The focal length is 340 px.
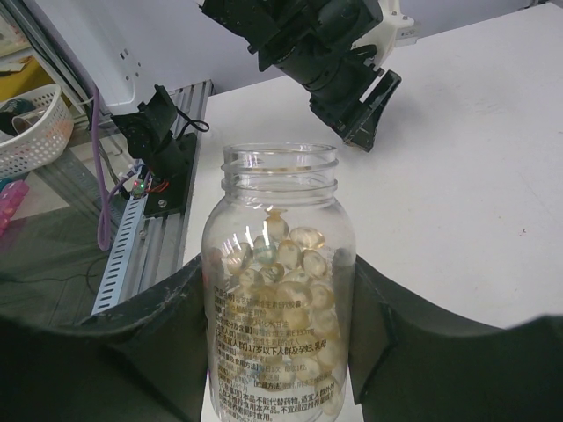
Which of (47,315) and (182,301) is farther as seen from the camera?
(47,315)

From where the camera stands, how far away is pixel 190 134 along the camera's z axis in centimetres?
65.8

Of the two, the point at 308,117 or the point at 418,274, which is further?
the point at 308,117

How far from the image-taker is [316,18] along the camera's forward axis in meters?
0.331

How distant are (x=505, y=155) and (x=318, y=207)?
44.5 centimetres

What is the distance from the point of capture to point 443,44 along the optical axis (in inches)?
25.64

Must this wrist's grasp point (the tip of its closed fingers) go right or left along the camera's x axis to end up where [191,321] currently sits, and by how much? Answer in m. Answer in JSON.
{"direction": "left", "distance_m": 0.025}

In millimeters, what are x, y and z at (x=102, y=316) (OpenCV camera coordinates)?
(-41, 23, 77)

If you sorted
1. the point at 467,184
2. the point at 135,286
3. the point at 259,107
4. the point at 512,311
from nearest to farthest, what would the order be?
the point at 512,311, the point at 467,184, the point at 135,286, the point at 259,107

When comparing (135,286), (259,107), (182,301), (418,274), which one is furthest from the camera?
(259,107)

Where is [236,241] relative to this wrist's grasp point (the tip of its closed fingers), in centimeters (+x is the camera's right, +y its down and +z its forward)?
(-1.3, -0.9, -4.7)

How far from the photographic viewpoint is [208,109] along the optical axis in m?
0.718

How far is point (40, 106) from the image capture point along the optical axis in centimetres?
78.9

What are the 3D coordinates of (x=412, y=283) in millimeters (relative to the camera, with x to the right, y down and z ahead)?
(138, 75, 365)

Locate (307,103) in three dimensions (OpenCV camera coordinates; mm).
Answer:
(46, -205, 636)

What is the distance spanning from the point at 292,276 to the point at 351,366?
45mm

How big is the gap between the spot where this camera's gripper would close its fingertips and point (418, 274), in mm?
270

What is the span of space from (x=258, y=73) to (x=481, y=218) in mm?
602

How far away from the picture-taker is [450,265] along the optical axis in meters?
0.367

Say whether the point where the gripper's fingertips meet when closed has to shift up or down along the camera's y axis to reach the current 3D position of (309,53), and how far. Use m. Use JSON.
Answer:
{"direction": "up", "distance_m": 0.188}

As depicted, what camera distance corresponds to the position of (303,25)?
0.335m

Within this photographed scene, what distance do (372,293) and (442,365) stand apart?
0.040 m

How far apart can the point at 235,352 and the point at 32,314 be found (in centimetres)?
51.5

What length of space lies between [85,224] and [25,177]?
293mm

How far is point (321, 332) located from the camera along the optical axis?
10.4 cm

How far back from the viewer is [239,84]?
0.823 meters

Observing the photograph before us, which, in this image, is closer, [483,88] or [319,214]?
[319,214]
